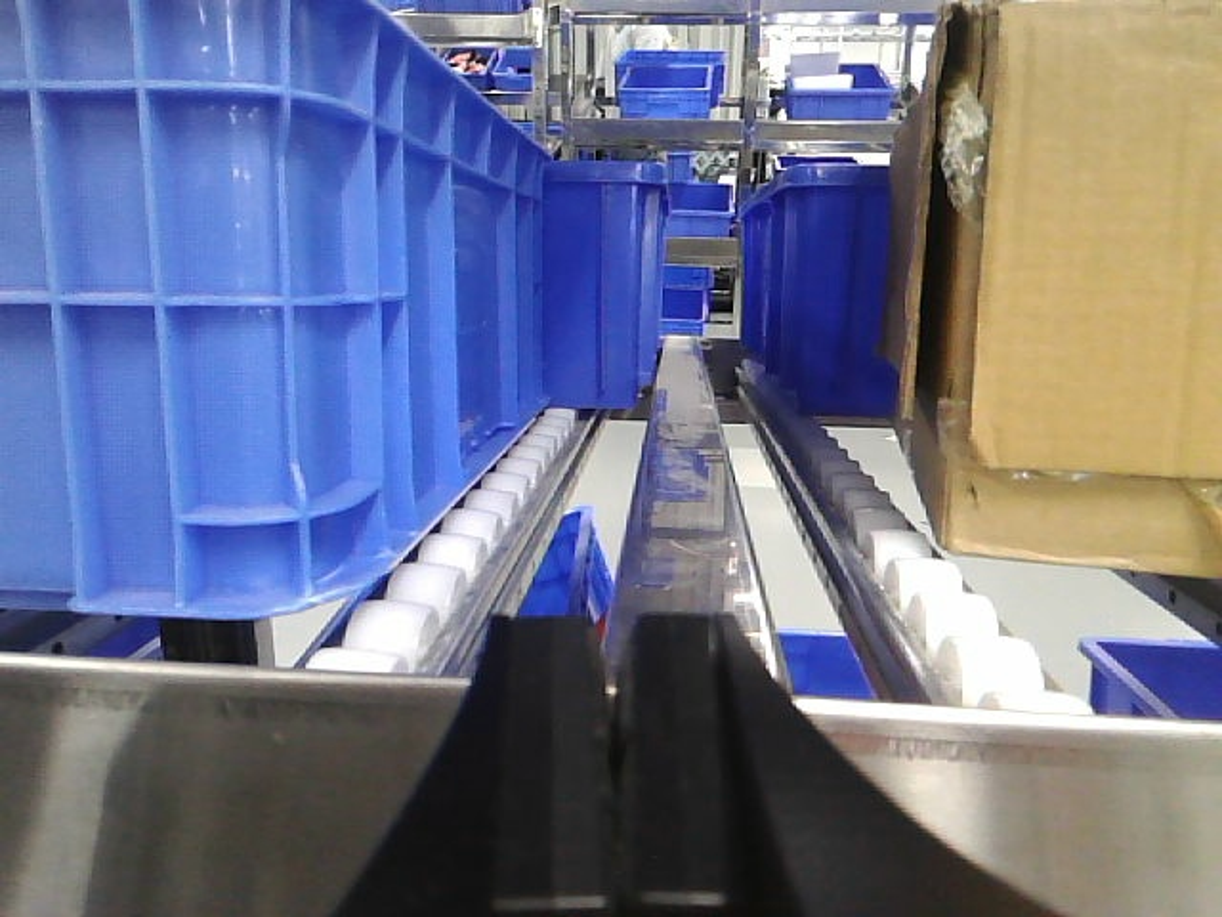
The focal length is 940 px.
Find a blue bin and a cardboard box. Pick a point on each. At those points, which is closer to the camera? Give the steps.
Blue bin: at (604, 209), depth ~ 63.9 cm
Cardboard box: at (1054, 323), depth ~ 32.2 cm
Comparison: 32.2 < 63.9
Closer: cardboard box
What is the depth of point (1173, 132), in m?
0.308
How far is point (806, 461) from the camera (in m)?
0.511
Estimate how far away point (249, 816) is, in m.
0.205
